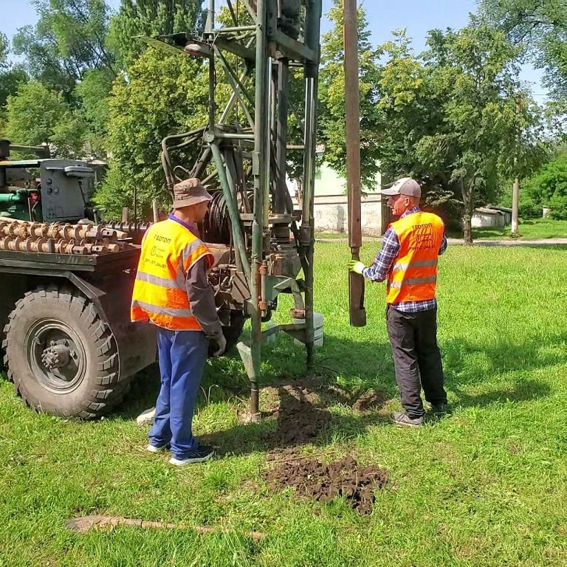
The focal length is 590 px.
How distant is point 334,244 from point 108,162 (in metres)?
11.7

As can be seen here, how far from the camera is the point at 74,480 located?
12.7ft

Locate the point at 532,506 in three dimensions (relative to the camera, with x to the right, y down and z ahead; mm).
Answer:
(1490, 1332, 3545)

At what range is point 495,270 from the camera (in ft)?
42.7

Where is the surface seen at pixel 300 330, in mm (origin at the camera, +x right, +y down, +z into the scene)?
(167, 452, 5711)

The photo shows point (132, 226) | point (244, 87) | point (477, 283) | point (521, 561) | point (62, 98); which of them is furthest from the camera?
point (62, 98)

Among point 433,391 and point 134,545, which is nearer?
point 134,545

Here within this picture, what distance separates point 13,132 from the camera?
36.8 m

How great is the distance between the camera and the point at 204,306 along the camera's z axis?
3881 mm

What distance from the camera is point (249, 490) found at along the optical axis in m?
3.75

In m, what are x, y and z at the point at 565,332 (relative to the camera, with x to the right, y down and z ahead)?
(3.47, 0.60, 7.29)

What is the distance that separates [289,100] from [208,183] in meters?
1.12

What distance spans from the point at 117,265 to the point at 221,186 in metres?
1.06

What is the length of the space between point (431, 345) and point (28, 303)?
3258 millimetres

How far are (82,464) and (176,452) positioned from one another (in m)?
0.64

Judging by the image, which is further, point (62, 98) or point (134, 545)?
point (62, 98)

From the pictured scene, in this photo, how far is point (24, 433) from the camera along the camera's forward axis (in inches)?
178

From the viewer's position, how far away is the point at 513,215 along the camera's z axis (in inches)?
1300

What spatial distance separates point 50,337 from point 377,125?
2291 cm

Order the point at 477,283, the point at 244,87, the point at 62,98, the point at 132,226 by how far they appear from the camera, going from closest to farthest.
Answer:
the point at 244,87 < the point at 132,226 < the point at 477,283 < the point at 62,98

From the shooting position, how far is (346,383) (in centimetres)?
568

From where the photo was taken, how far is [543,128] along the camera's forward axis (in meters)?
22.5

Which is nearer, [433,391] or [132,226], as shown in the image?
[433,391]
